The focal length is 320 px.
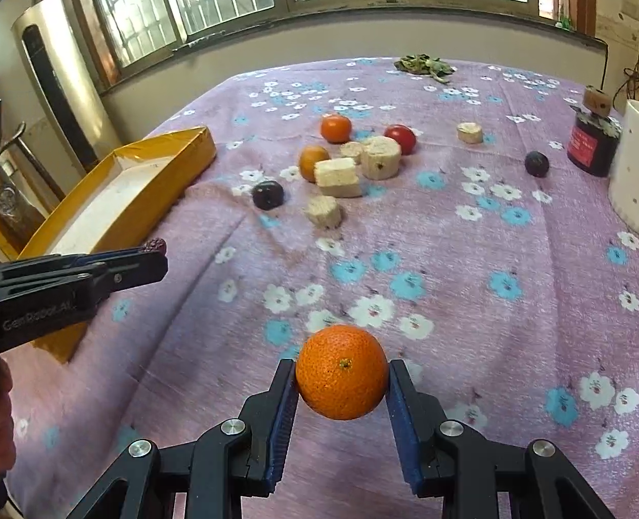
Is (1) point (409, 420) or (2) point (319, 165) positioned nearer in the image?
(1) point (409, 420)

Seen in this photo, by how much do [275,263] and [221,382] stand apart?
0.09 metres

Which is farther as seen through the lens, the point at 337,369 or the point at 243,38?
the point at 243,38

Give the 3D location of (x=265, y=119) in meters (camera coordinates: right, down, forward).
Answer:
(-0.082, -0.210, 0.434)

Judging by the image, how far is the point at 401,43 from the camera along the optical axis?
1.03 m

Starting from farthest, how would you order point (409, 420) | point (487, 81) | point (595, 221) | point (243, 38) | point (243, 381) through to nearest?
point (243, 38), point (487, 81), point (595, 221), point (243, 381), point (409, 420)

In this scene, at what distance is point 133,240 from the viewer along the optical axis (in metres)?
0.27

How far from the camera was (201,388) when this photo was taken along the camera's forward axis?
0.17 metres

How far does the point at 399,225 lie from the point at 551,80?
1.892ft

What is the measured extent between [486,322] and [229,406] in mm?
154

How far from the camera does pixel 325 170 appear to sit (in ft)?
0.80

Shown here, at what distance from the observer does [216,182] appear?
1.021ft

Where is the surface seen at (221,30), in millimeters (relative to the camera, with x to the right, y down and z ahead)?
(-513, -1185, 1246)

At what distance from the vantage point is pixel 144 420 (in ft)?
0.52

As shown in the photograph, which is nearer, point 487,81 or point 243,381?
point 243,381

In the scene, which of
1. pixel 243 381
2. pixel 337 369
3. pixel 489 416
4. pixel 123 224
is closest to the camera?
pixel 337 369

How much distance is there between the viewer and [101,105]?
148.6cm

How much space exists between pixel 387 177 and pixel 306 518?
10.13 inches

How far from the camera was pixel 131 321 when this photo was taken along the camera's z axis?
216mm

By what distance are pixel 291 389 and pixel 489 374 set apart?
0.11 meters

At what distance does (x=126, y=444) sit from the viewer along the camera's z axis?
147 mm

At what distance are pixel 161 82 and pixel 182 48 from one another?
0.29 meters

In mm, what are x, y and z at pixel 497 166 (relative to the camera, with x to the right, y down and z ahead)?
(169, -94, 259)
